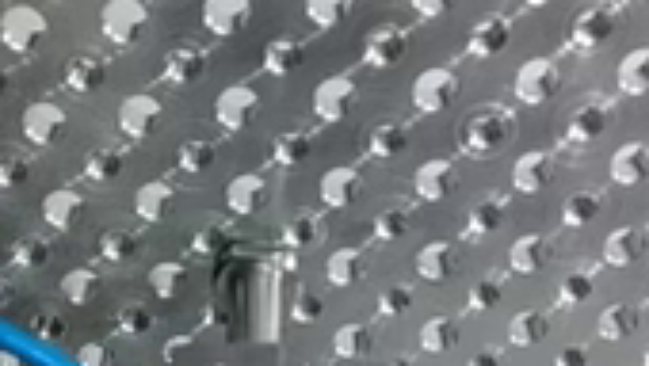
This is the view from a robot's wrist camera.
The spot at pixel (97, 272) sits 9.9 in from the camera.
The real-world distance between the short shiny metal stud at pixel (253, 291) and the spot at pixel (414, 131) is approximately 1.8 in.
Of the spot at pixel (372, 1) and the spot at pixel (570, 345), the one sitting further away is the spot at pixel (570, 345).
The short shiny metal stud at pixel (253, 291) has a depth from the camera of 9.5 in.
The spot at pixel (223, 78) appears at a camera distance of 9.1 in.
The segment joining the spot at pixel (223, 78) and the spot at pixel (337, 120) has a length of 1.0 in.
Taking depth into account, the spot at pixel (372, 1) and the spot at pixel (97, 272) are 3.3 in apart.
